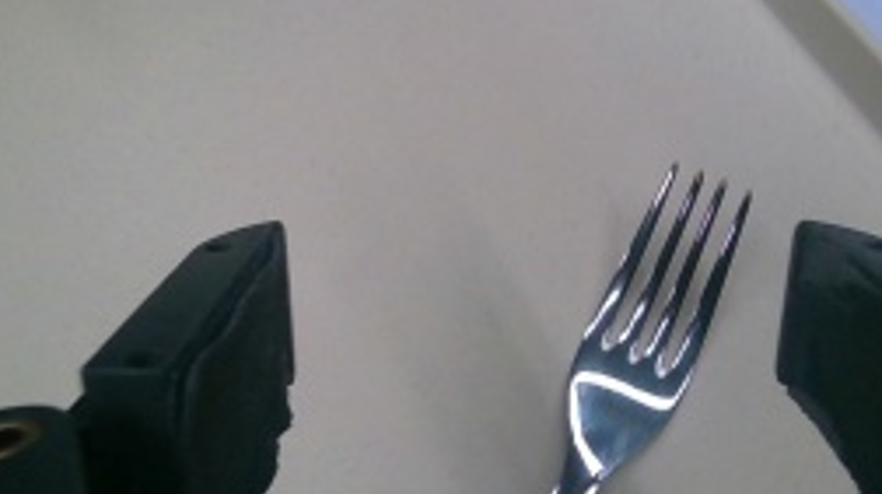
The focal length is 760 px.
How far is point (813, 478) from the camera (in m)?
0.158
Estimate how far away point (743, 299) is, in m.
0.173
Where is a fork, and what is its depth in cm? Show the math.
Position in the image: (631, 373)
Endpoints: (568, 401), (656, 436)
Apparent size = √((656 - 568)² + (436 - 401)²) = 95 px
Real size ≈ 2.0 cm
Distance = focal length · real size / apparent size = 760 · 2.0 / 95 = 16.0 cm
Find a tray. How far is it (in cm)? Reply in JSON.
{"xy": [383, 22], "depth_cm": 21.4}
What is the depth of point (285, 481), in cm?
16.9
